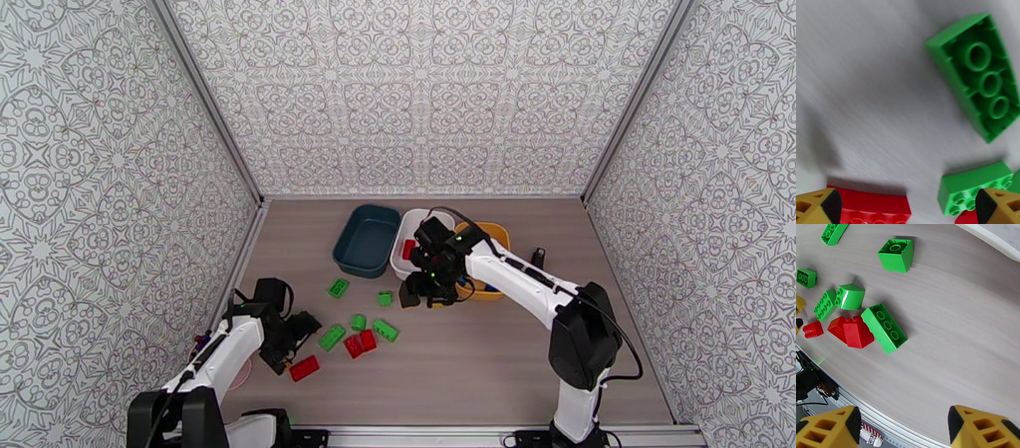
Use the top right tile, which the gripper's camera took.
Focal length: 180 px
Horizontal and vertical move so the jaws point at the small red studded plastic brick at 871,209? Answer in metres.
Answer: 0.024m to the left, 0.021m down
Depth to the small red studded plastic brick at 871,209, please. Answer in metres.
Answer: 0.108m
